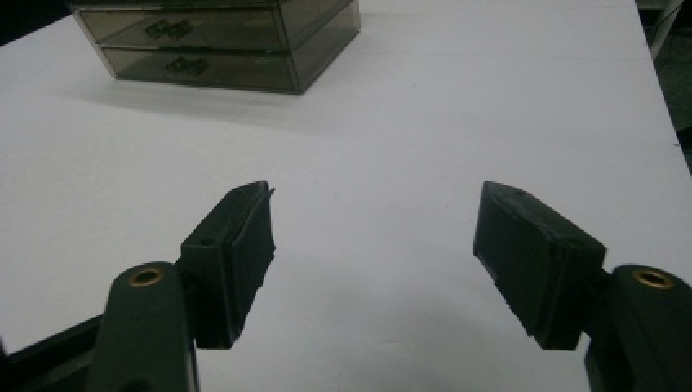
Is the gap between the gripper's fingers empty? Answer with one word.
Yes
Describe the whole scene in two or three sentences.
Two dark gripper fingers reach in from the bottom left and right over a white tabletop, with nothing held between them. A translucent, smoky-coloured box with two visible drawers sits near the top left. The area beyond the table's edges is dark.
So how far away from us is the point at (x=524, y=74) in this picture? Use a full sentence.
The distance from the camera to the point at (x=524, y=74) is 26.7 cm.
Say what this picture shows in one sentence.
A dark two-fingered gripper is held open above a white table, with a see-through, smoky-tinted drawer unit standing behind it.
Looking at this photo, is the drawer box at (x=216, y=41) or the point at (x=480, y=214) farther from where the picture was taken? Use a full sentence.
Depth comparison of the drawer box at (x=216, y=41) and the point at (x=480, y=214): the farther is the drawer box at (x=216, y=41).
